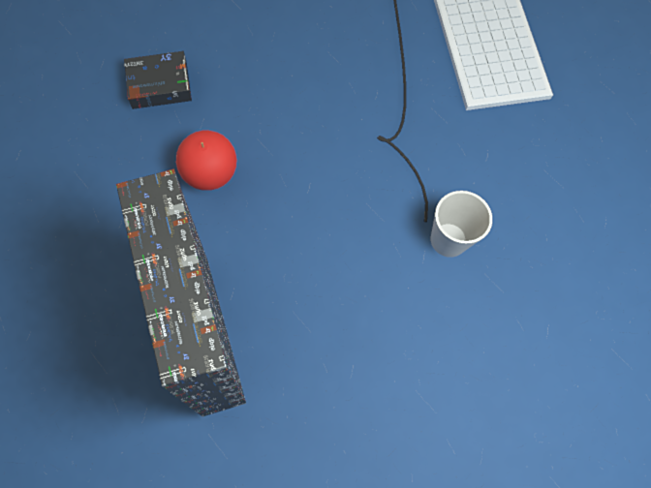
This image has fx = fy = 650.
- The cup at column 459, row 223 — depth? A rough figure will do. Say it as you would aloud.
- Thirty-five inches
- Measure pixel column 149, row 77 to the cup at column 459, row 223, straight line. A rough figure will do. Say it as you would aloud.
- Nineteen inches
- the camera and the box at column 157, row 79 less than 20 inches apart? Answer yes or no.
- No
